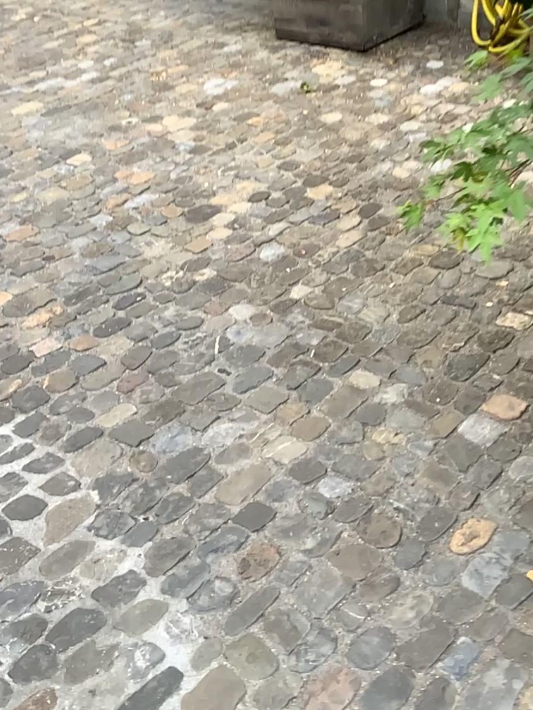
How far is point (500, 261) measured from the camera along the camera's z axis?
300cm

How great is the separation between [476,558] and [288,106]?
2751 mm

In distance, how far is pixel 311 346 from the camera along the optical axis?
270 centimetres

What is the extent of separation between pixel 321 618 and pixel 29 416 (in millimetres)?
989

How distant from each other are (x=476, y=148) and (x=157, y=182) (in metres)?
2.64

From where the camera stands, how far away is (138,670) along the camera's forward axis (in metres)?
1.87

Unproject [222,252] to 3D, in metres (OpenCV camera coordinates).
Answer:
(-0.14, -0.33, 3.21)

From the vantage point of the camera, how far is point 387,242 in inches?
125

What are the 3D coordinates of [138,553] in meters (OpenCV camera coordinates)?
(-0.27, 0.41, 2.12)

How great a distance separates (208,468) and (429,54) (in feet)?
10.2

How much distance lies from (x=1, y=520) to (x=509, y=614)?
3.55 ft

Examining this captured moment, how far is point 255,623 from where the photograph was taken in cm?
193

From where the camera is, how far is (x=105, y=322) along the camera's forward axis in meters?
2.90

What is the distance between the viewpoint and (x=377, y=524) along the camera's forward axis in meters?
2.13

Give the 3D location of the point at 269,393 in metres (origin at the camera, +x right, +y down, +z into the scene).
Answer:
(0.01, 0.10, 2.55)

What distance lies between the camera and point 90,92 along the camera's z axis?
4.64 metres

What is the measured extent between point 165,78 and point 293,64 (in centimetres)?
63

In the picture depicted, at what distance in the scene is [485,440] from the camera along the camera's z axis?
2.33 metres
